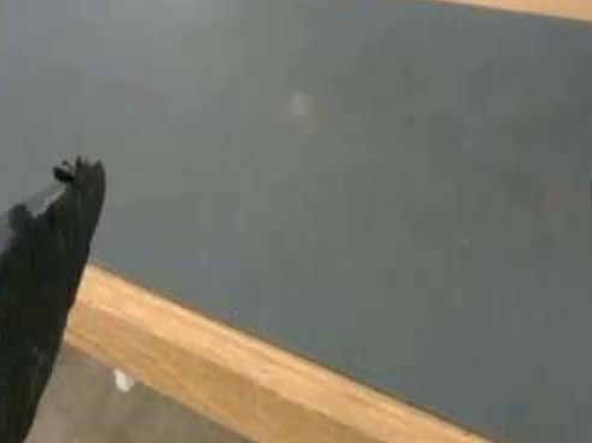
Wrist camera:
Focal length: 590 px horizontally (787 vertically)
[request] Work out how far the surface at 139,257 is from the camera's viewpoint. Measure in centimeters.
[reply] 28.0 centimeters
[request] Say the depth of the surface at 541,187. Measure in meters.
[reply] 0.316 meters
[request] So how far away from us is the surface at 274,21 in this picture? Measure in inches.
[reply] 20.7 inches
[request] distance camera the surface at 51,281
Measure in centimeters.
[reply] 10.7 centimeters
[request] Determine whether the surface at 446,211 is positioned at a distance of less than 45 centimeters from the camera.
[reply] yes
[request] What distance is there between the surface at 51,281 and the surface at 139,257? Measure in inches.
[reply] 6.9 inches
